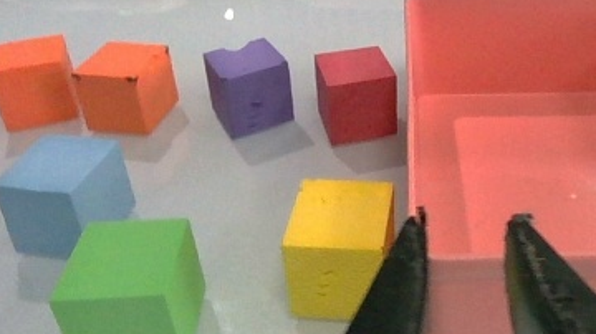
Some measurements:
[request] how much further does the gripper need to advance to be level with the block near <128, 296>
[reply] 6.6 inches.
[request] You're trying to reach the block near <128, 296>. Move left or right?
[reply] Should be left.
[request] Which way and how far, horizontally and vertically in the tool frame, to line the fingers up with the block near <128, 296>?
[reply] Go 5.7 inches left and 8.0 inches down.
